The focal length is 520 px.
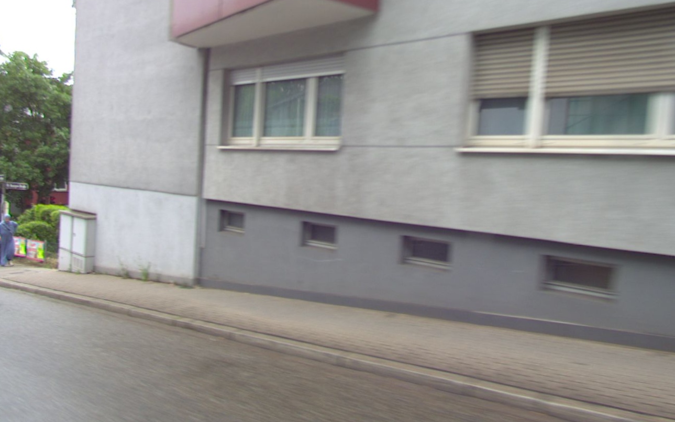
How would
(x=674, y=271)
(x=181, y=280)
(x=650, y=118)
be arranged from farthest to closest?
(x=181, y=280), (x=650, y=118), (x=674, y=271)

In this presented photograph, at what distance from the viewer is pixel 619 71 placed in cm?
547

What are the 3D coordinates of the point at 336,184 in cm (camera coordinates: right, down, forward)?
(-2, -39, 778)

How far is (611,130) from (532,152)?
0.81 m

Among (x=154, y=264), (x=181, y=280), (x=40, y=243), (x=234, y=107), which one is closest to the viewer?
(x=234, y=107)

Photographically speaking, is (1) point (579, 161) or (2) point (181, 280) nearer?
(1) point (579, 161)

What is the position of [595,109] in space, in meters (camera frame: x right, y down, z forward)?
(2.85, -1.09, 5.81)

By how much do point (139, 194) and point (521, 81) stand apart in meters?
8.51

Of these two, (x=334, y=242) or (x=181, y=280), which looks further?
(x=181, y=280)

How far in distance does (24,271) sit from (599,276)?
1388 centimetres

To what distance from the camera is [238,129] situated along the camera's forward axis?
981 cm

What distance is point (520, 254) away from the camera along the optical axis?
6.05m

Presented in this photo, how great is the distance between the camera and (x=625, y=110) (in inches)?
223

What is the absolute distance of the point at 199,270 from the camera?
33.3 feet

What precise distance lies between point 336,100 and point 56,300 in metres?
6.53

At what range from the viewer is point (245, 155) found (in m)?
9.21

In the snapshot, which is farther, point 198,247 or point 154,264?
point 154,264

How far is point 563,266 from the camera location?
6.14m

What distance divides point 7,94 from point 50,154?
407 centimetres

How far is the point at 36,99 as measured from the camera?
30591 millimetres

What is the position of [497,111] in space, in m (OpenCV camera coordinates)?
(1.98, -1.20, 6.48)

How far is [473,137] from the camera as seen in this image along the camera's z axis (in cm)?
652

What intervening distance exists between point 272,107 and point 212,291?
11.1 feet
